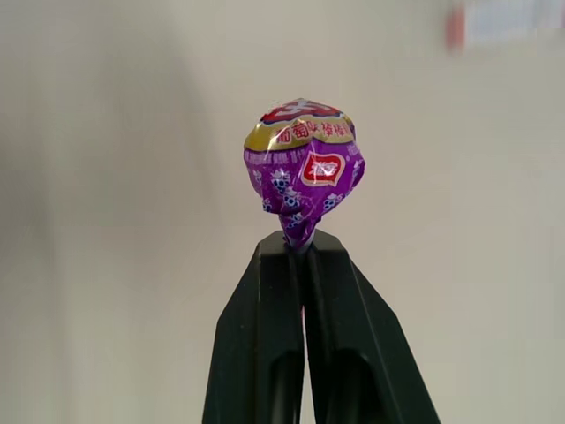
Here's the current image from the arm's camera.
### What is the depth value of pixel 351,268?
As far as I can tell, pixel 351,268 is 0.076 meters from the camera.

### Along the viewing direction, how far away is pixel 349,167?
The z-distance from the camera to pixel 349,167 is 0.079 meters.

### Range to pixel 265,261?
Seen from the camera, pixel 265,261 lies at a depth of 0.078 meters.

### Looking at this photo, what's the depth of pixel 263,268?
The range from the camera to pixel 263,268 is 0.075 meters.

